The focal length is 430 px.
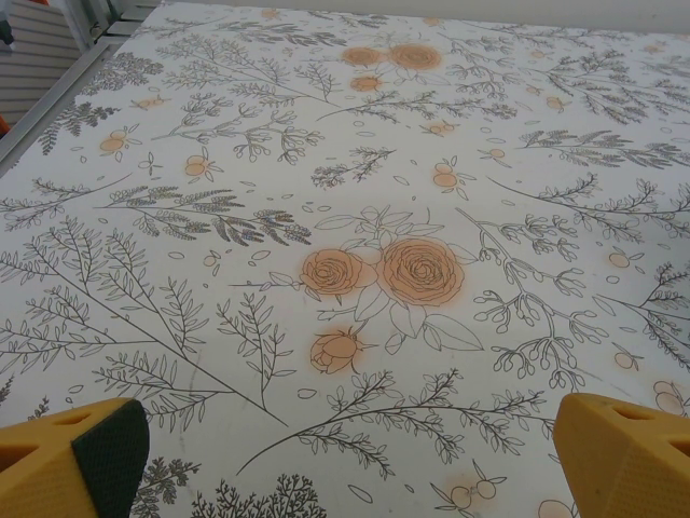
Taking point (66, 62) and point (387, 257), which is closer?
point (387, 257)

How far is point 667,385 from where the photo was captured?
0.165m

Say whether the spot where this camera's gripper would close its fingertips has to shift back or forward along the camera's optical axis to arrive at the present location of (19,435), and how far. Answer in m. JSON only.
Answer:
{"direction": "back", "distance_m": 0.019}

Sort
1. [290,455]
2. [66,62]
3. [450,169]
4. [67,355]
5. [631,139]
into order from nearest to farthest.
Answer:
[290,455] → [67,355] → [450,169] → [631,139] → [66,62]

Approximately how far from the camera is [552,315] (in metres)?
0.184

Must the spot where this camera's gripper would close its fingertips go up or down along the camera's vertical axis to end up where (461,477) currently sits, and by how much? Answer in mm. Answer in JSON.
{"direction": "down", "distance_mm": 40}

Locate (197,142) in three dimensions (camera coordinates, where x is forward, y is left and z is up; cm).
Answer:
(25.3, 8.5, 7.0)

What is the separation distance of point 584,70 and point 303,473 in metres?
0.336

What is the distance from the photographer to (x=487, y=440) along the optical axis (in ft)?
0.498

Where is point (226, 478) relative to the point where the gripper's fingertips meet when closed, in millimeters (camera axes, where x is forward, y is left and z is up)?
(49, 40, -39)

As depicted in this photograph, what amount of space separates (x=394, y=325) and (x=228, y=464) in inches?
3.25

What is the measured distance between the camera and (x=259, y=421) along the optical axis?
0.155 meters

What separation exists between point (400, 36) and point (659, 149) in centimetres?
20.4

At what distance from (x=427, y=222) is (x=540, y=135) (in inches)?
4.36

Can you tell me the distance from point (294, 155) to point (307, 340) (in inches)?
4.68

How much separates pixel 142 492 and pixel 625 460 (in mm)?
140

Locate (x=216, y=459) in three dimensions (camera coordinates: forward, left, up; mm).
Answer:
(146, 43, -69)

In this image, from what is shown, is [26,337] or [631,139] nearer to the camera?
[26,337]

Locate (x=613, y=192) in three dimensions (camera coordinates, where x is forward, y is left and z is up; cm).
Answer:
(23.3, -15.2, 3.7)

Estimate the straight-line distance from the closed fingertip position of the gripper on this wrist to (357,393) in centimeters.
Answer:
7.0

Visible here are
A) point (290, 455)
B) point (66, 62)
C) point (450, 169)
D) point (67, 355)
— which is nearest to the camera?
point (290, 455)

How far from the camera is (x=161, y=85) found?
29.2 centimetres

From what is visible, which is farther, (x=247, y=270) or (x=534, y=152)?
(x=534, y=152)

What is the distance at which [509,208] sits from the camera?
22.4 centimetres

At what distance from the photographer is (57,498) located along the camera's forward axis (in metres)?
0.068

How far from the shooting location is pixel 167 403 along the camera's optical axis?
0.519ft

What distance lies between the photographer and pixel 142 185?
231 millimetres
